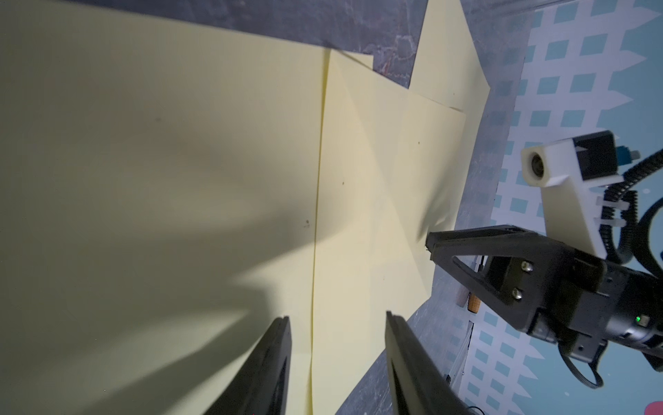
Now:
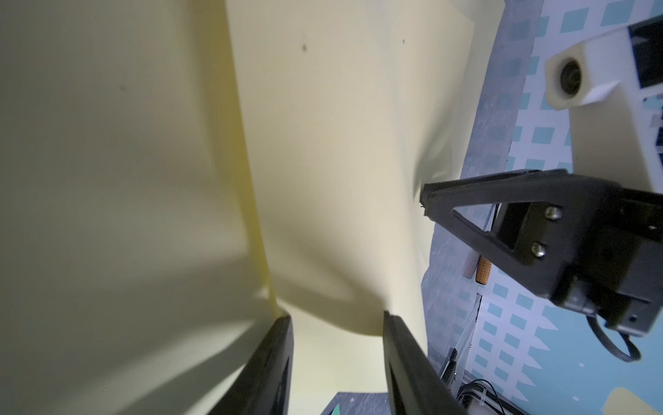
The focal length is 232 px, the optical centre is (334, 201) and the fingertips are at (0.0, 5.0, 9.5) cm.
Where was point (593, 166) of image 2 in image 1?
[555, 232]
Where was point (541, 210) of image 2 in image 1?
[519, 264]
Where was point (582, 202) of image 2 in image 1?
[547, 260]
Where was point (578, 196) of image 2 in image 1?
[544, 255]
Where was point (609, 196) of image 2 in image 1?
[565, 257]
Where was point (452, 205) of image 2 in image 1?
[451, 254]
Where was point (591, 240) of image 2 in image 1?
[553, 288]
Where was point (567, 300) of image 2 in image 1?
[535, 330]
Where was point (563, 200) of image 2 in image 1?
[533, 257]
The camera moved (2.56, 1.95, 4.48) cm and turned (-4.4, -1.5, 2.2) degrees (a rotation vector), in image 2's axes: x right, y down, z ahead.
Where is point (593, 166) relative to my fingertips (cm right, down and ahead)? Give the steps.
Same point in image 1: (555, 232)
Lens distortion: small, but non-square pixels can throw off triangulation
Depth ≈ 14.1 cm
Right of the camera = (x - centre x) × depth / focal length = (593 - 334) × 14.1 / 232 = 15.7 cm
Down from the camera = (y - centre y) × depth / focal length = (166 - 201) × 14.1 / 232 = -2.1 cm
Offset = (right, down, depth) - fingertips = (15.7, -2.1, 14.1) - (0.0, 5.0, 9.5) = (15.7, -7.1, 4.6) cm
Between the fingers? no
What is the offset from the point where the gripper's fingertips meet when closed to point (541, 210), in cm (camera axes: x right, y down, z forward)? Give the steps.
Same point in image 1: (519, 264)
Lens distortion: small, but non-square pixels can throw off triangulation
Depth ≈ 12.9 cm
Right of the camera = (x - centre x) × depth / focal length = (541 - 334) × 12.9 / 232 = 11.5 cm
Down from the camera = (y - centre y) × depth / focal length = (210 - 201) × 12.9 / 232 = 0.5 cm
Offset = (right, down, depth) - fingertips = (11.5, 0.5, 12.9) - (0.0, 5.0, 9.5) = (11.5, -4.5, 3.4) cm
Between the fingers? no
